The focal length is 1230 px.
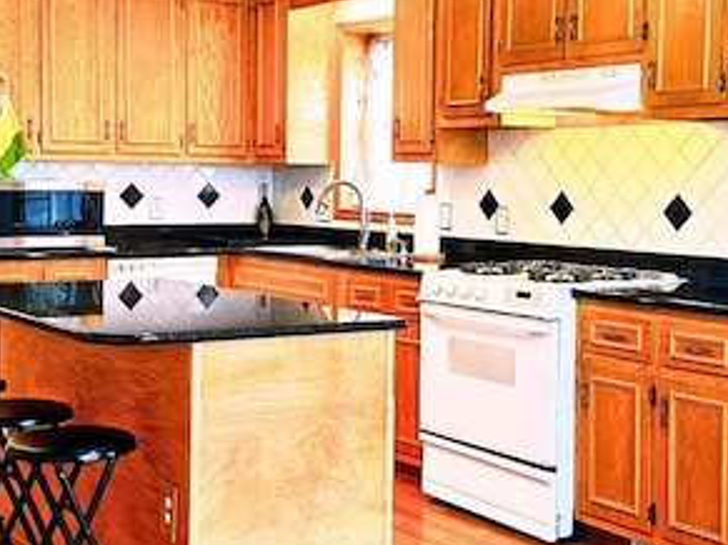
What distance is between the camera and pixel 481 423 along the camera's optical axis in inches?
180

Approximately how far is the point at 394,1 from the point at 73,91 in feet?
5.37

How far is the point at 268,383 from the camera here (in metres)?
3.08

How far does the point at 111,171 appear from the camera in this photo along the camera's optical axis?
6519 mm

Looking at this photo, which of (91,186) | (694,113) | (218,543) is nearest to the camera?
(218,543)

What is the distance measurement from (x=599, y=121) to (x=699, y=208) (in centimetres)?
52

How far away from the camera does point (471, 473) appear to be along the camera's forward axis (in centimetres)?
465

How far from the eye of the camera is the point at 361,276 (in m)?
5.43

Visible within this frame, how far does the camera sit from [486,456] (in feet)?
14.9

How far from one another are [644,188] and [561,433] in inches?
44.2

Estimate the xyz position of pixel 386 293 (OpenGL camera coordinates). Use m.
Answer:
(0.09, -0.09, -5.27)

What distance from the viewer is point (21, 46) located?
229 inches

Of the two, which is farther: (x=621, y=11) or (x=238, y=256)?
(x=238, y=256)

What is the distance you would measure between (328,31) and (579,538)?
3.23m

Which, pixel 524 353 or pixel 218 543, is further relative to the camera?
pixel 524 353

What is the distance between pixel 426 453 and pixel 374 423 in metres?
1.67

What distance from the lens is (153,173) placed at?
668 cm

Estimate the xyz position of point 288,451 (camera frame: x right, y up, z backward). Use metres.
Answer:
(-0.19, -0.45, -3.12)

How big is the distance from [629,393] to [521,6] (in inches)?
65.8

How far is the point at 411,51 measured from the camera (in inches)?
218

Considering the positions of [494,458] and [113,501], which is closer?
[113,501]

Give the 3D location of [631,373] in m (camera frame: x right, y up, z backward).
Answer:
(0.86, -0.33, -4.13)

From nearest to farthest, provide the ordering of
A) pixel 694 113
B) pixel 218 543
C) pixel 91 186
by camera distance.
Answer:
1. pixel 218 543
2. pixel 694 113
3. pixel 91 186
